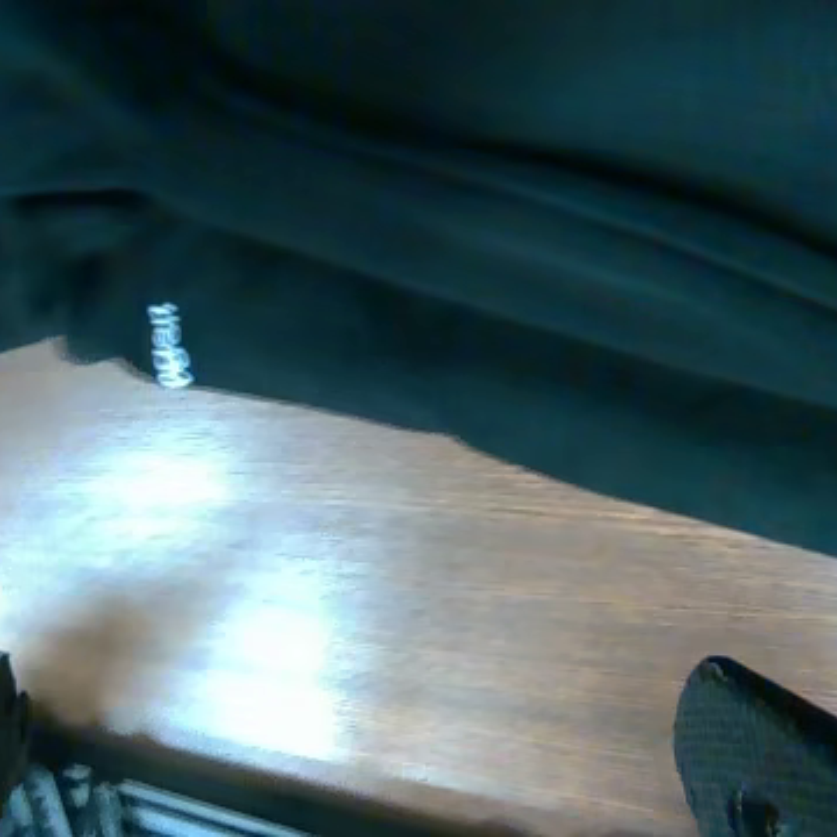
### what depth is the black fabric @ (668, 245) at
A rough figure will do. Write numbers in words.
Eighteen centimetres

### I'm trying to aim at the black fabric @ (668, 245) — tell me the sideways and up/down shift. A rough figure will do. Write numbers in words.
Seven centimetres to the right, three centimetres up

